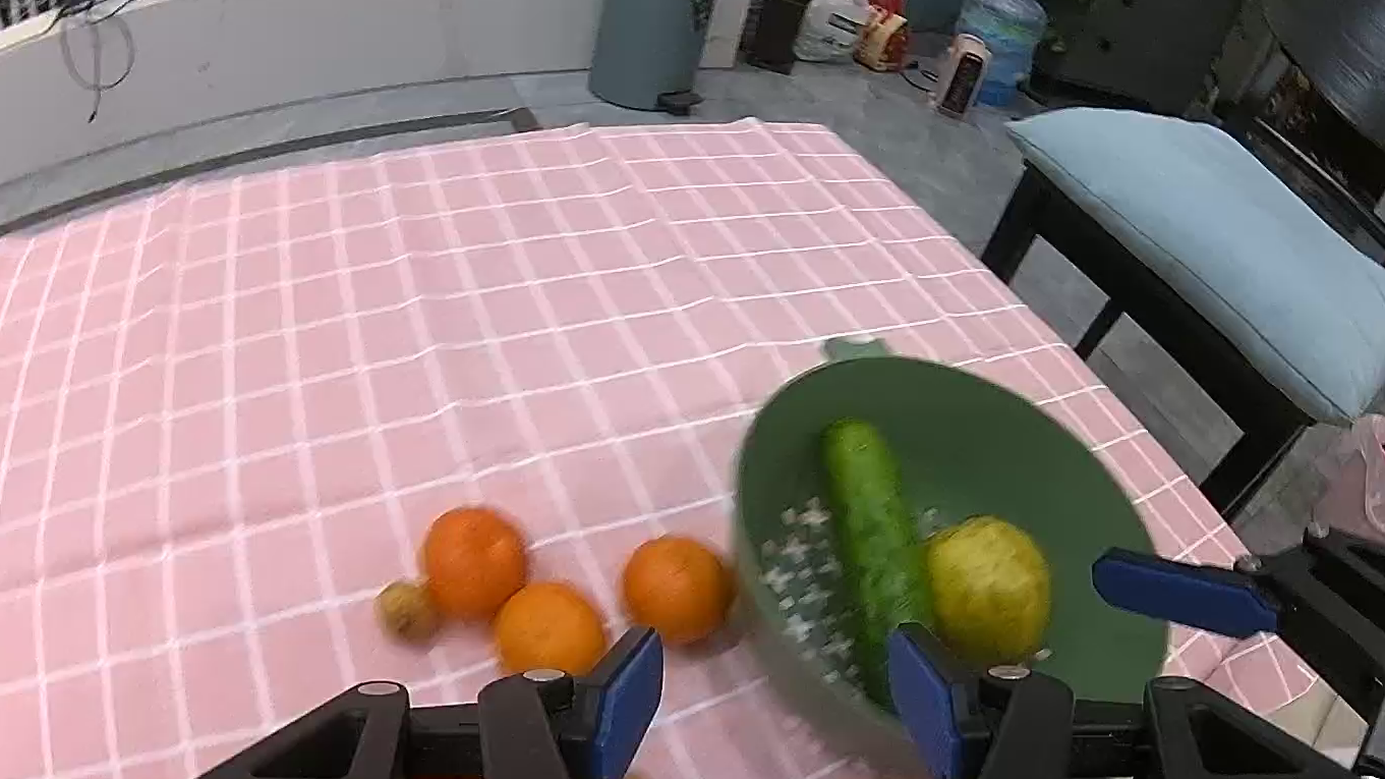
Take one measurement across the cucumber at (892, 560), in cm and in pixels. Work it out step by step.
Real size ≈ 3.4 cm
Endpoints: (844, 569), (924, 555)
Size in the image = √((924 - 844)² + (569 - 555)²) = 81 px
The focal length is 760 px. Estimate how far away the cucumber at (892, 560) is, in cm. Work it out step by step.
Depth = focal length × real size / size in the image = 760 × 3.4 / 81 = 31.9 cm
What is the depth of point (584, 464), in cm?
36.2
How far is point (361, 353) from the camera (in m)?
0.368
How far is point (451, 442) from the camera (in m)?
0.347
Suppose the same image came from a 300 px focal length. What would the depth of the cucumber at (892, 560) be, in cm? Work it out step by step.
Depth = focal length × real size / size in the image = 300 × 3.4 / 81 = 12.6 cm
